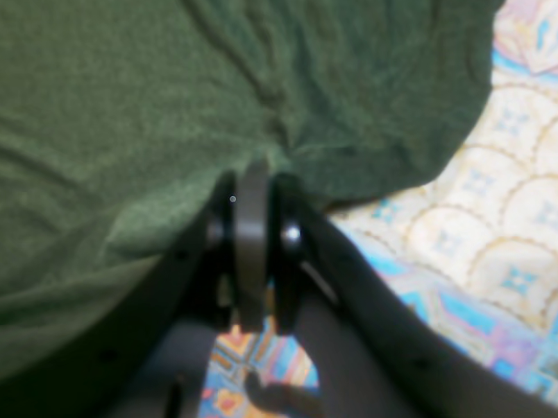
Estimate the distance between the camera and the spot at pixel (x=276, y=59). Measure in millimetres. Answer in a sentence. The spot at pixel (x=276, y=59) appears at a camera distance of 197 mm.
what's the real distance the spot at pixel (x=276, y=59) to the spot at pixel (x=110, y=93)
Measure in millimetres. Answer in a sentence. The Euclidean distance from the spot at pixel (x=276, y=59) to the spot at pixel (x=110, y=93) measures 104 mm.
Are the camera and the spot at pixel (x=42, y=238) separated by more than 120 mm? Yes.
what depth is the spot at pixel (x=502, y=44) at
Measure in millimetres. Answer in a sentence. From where the picture was taken, the spot at pixel (x=502, y=44) is about 171 mm away.
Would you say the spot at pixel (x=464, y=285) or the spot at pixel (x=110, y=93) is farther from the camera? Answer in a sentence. Comparing the spot at pixel (x=464, y=285) with the spot at pixel (x=110, y=93), the object at greater depth is the spot at pixel (x=110, y=93).
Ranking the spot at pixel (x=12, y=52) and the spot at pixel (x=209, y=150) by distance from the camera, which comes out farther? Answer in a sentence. Checking the spot at pixel (x=12, y=52) against the spot at pixel (x=209, y=150), the farther from the camera turns out to be the spot at pixel (x=12, y=52).
